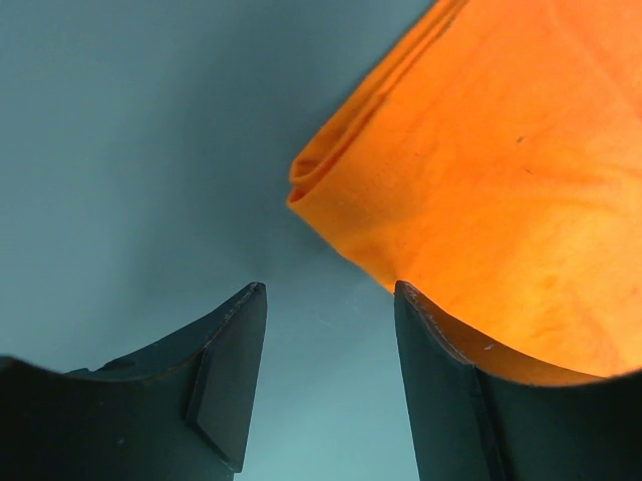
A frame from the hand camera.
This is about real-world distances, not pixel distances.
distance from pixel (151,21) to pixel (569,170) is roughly 17 centimeters
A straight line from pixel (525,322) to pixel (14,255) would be 21 centimeters long.
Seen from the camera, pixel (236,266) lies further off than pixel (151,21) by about 3 centimeters.
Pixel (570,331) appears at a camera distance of 19 centimeters.
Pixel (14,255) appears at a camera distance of 14 centimeters.
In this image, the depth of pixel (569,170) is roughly 16 centimeters.
